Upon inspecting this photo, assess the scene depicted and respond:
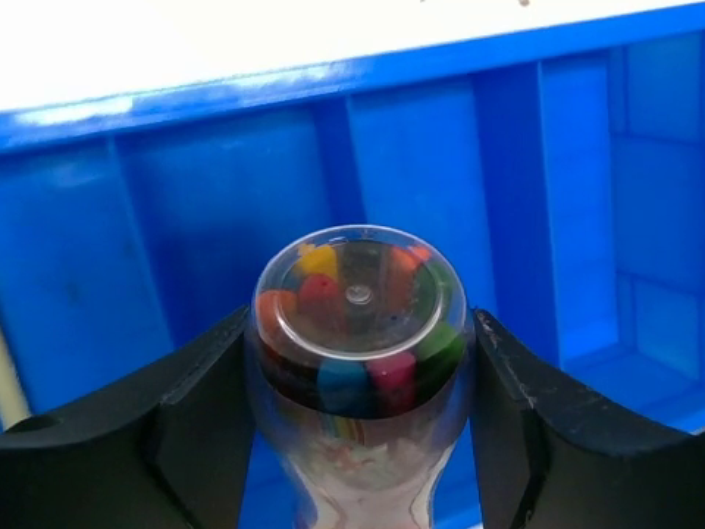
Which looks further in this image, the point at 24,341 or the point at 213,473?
the point at 24,341

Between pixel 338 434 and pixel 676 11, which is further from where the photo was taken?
pixel 676 11

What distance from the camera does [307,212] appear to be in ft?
0.894

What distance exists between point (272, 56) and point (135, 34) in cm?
5.6

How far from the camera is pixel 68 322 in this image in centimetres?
25.5

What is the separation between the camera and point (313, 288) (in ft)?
0.392

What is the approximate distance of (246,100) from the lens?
173 millimetres

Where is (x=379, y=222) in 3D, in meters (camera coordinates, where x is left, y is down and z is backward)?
(-0.014, -0.021, -0.284)

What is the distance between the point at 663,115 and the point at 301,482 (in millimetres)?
249

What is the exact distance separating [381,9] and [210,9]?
76mm

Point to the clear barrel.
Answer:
[357, 324]

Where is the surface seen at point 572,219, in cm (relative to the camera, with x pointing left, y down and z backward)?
(-12.4, -2.5, -31.8)

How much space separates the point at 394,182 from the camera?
0.281m

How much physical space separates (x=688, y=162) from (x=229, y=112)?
0.218m

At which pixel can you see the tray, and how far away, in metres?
[367, 81], 0.181 metres

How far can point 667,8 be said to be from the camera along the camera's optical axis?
210mm

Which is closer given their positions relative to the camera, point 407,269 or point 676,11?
point 407,269

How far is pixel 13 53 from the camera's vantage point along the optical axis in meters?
0.228

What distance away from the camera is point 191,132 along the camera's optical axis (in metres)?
0.249
